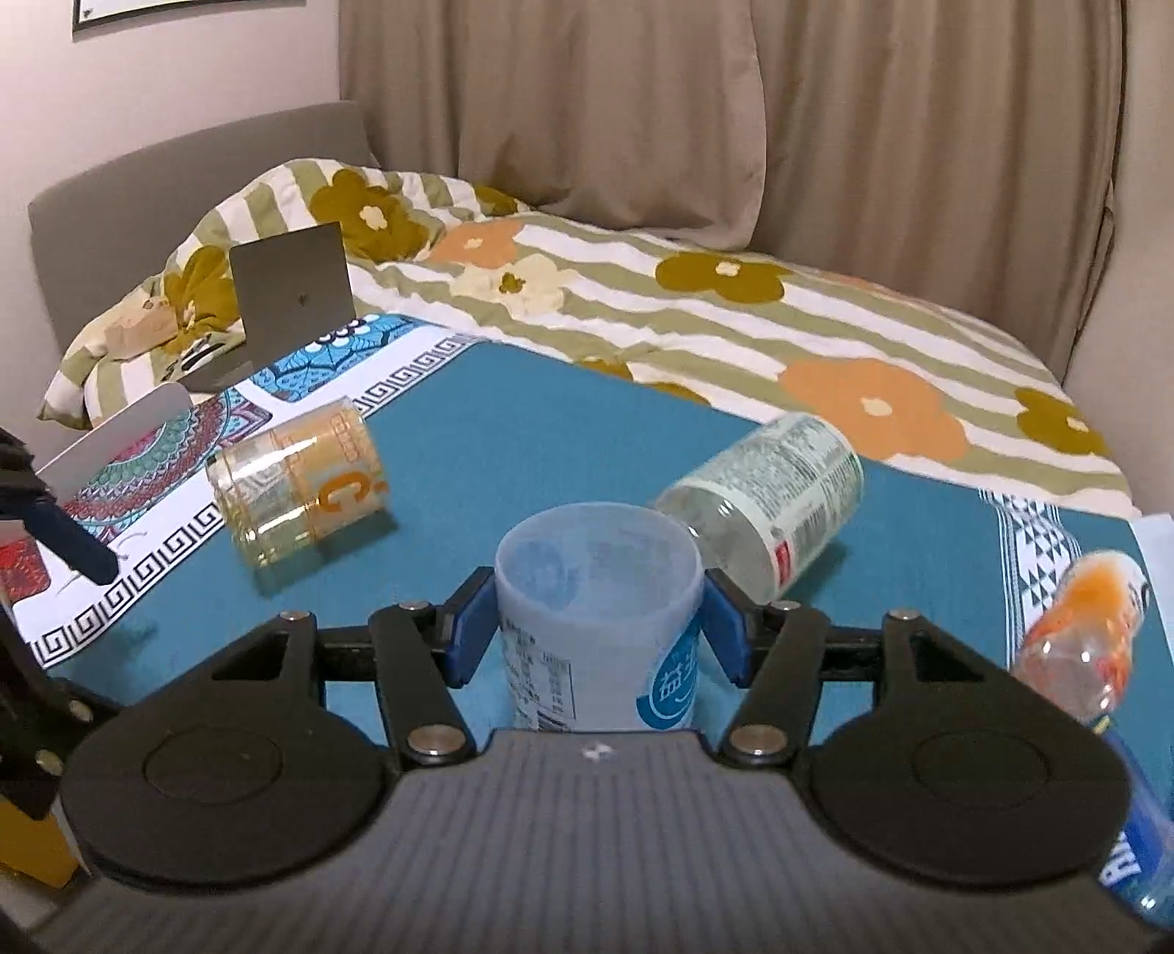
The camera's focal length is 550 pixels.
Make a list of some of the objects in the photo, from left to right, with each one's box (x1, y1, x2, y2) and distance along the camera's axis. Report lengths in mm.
- striped floral blanket: [42, 159, 1136, 516]; 742 mm
- gray laptop: [180, 223, 355, 393]; 707 mm
- glass jar with orange label: [205, 399, 389, 568]; 207 mm
- beige curtain: [340, 0, 1123, 376]; 946 mm
- clear jar with label: [654, 413, 863, 603]; 186 mm

